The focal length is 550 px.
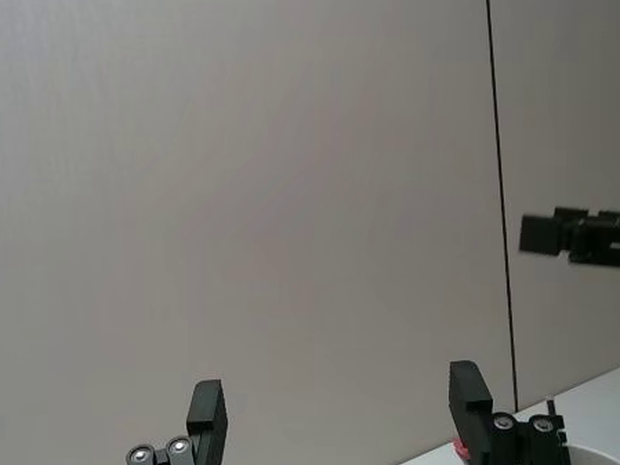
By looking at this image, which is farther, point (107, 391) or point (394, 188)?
point (394, 188)

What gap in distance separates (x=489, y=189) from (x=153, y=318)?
343 millimetres

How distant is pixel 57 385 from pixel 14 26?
25.0cm

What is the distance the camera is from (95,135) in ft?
1.263

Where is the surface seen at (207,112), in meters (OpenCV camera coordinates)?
(-0.078, -0.093, 0.416)

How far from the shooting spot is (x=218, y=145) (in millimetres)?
423

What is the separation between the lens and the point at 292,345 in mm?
470

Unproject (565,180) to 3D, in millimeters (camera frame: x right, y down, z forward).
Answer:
(280, -58, 590)

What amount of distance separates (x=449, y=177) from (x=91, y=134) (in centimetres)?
32.1

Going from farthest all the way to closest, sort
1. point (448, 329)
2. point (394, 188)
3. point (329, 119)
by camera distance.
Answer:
1. point (448, 329)
2. point (394, 188)
3. point (329, 119)

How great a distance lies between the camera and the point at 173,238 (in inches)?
16.40

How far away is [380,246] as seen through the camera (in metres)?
0.497

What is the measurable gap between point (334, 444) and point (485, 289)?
21.5 centimetres

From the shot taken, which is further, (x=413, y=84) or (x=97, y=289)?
(x=413, y=84)

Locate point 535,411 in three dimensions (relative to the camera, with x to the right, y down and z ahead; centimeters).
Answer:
(24.5, 19.5, 59.4)

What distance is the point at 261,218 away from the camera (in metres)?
0.445

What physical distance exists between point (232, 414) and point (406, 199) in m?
0.242

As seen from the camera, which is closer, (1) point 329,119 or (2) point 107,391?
(2) point 107,391

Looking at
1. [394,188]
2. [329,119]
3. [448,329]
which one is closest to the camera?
[329,119]

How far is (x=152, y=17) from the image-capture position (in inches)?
15.37

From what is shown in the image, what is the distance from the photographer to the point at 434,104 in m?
0.505

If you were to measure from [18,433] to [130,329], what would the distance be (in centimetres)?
10.1

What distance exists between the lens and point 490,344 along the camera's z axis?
0.569 meters
